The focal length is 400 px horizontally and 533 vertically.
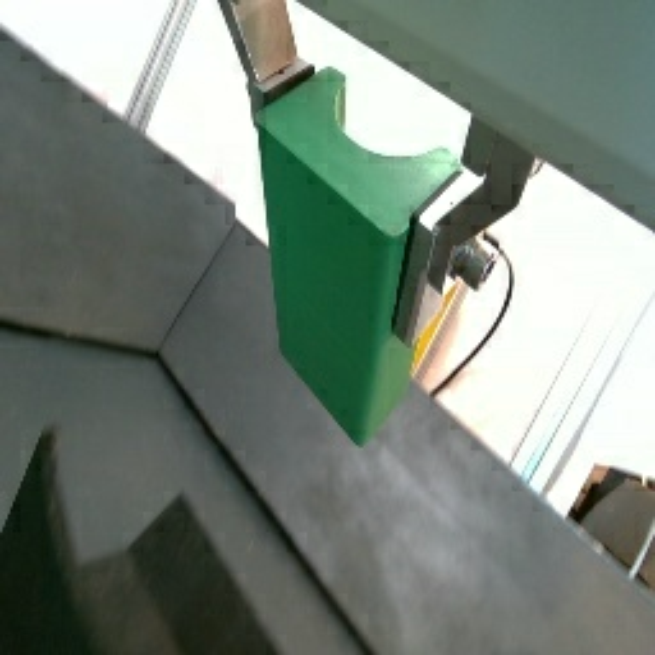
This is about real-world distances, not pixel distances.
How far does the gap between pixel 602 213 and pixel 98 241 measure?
0.582 metres

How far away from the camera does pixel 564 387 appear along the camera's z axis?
0.454 meters

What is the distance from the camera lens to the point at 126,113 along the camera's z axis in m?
0.905

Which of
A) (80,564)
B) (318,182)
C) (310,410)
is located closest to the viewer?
(318,182)

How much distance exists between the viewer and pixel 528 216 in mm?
527

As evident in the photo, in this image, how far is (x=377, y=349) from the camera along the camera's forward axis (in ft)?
0.441

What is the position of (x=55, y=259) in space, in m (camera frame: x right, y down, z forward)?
(-0.252, -0.051, 0.378)

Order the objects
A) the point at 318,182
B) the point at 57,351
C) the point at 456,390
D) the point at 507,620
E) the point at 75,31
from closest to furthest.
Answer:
the point at 318,182
the point at 507,620
the point at 57,351
the point at 456,390
the point at 75,31

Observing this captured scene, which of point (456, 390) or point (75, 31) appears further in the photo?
point (75, 31)

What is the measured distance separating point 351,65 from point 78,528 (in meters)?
0.679

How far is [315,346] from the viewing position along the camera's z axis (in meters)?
0.166

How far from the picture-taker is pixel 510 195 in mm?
91

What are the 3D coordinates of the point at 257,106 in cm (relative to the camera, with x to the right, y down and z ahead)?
(-2.1, -5.5, 13.1)

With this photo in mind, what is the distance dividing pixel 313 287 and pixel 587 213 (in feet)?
1.612

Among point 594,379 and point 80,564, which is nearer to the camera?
point 80,564

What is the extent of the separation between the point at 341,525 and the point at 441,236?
305 mm

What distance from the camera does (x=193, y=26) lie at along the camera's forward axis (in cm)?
89.7

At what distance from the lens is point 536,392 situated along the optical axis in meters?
0.484

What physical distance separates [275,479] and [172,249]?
262 mm

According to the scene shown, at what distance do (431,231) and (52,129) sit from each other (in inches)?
16.93

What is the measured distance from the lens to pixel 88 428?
0.316 meters

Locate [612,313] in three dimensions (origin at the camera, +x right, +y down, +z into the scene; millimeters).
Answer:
(335, -15, 453)

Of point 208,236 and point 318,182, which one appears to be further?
point 208,236
